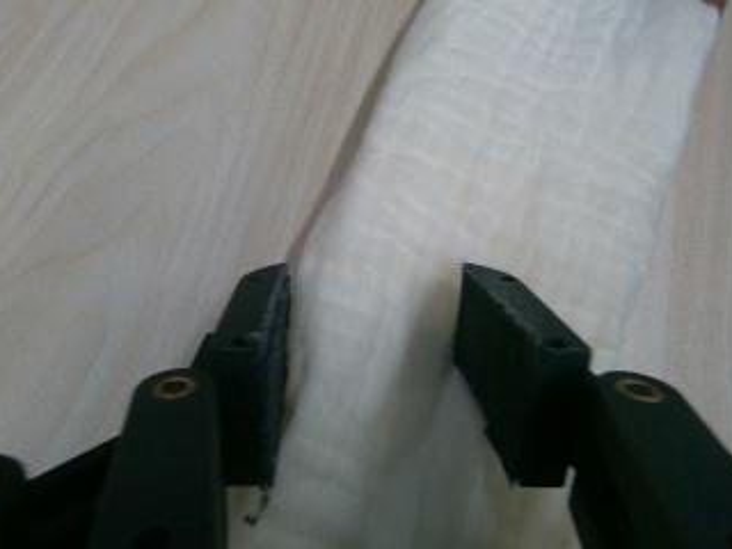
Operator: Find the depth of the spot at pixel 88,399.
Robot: Approximately 10.1 cm
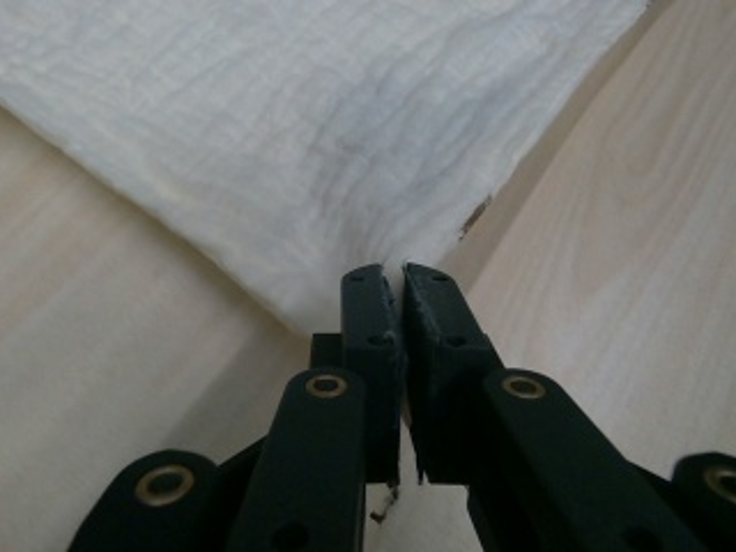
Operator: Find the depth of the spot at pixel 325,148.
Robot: Approximately 14.8 cm
